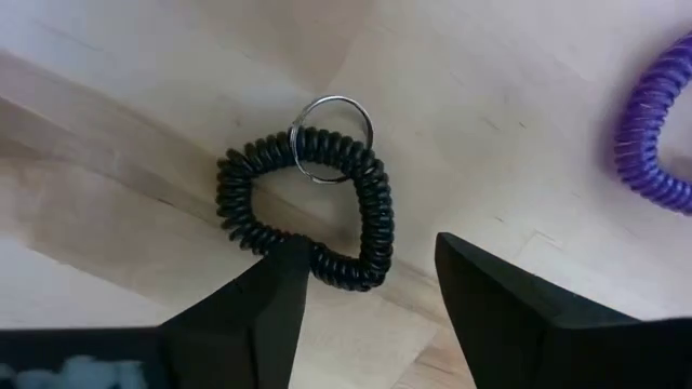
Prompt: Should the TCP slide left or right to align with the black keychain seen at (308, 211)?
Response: Left.

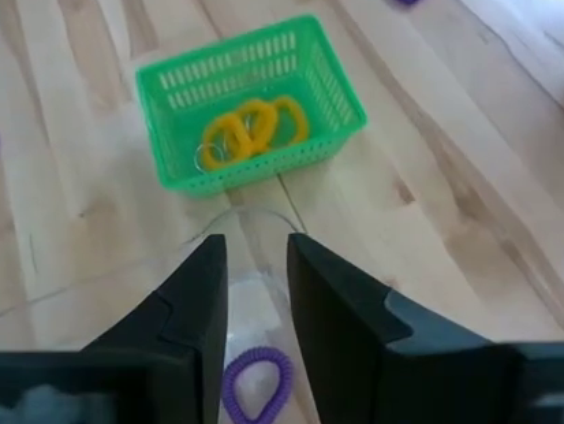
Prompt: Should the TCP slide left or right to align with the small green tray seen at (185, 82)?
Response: Left.

